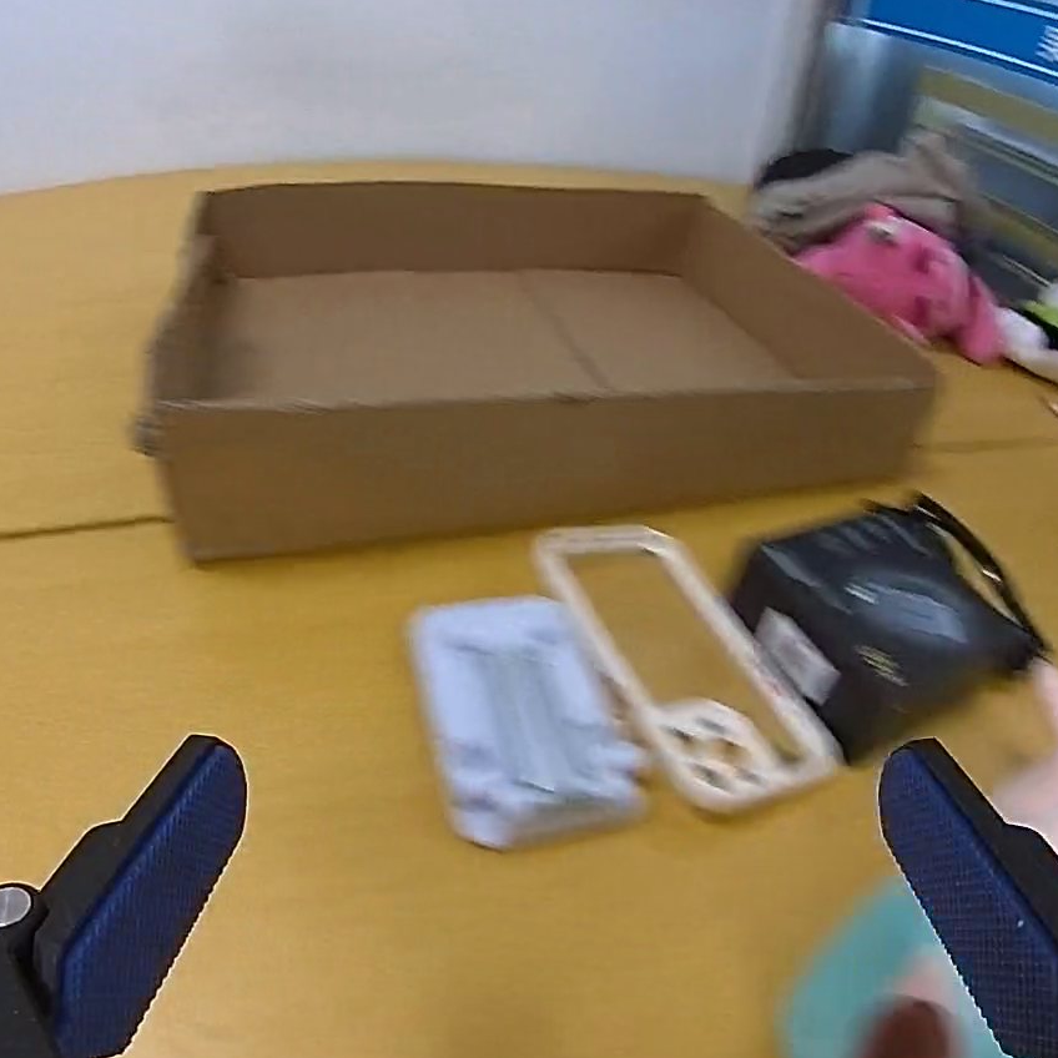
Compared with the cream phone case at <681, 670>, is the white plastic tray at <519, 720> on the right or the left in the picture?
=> Left
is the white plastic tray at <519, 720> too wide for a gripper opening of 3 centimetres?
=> Yes
